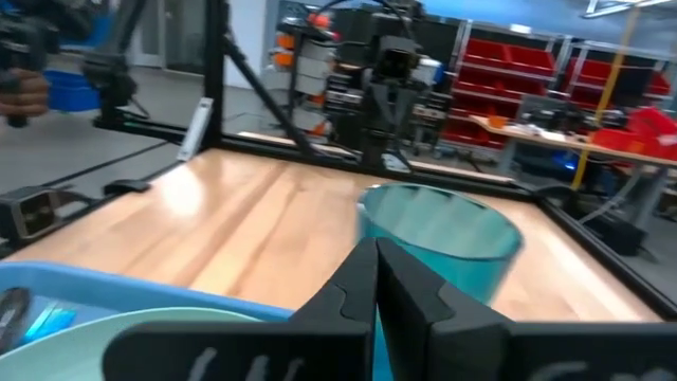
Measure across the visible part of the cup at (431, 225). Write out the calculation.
Physical size ≈ 8.6 cm
Opposite edges: (366, 191), (508, 267)
Apparent size = √((508 - 366)² + (267 - 191)²) = 161 px
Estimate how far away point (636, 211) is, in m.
2.73
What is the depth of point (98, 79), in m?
0.68
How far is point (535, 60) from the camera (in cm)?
355.1
